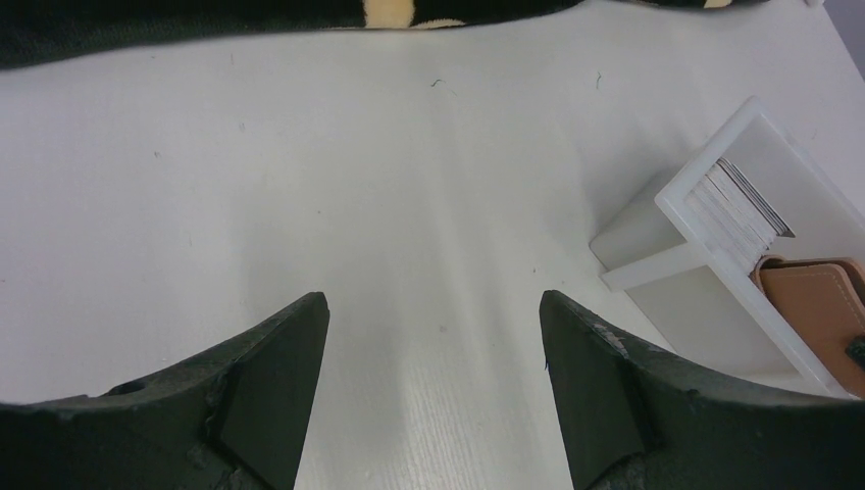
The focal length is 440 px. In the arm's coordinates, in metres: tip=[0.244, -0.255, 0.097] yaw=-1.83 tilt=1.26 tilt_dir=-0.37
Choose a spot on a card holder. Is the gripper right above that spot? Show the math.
Card holder: at (812, 288)
Spot straight below the gripper: (379, 339)
Error right in the image ≈ 0.200 m
Error up in the image ≈ 0.022 m
Image right, in the arm's axes = (cos(yaw), sin(yaw)) = (cos(-1.83), sin(-1.83)) = (-0.256, -0.967)
Image up, in the arm's axes = (-sin(yaw), cos(yaw)) = (0.967, -0.256)
Move = error right · image right + error up · image up = 0.200 · (-0.256, -0.967) + 0.022 · (0.967, -0.256) = (-0.030, -0.199) m
Goal = tip + move = (0.244, -0.255) + (-0.030, -0.199) = (0.214, -0.454) m
Length of the move = √((-0.030)² + (-0.199)²) = 0.201 m
Lined up (within 0.02 m)? 0.201 ≥ 0.02, so no
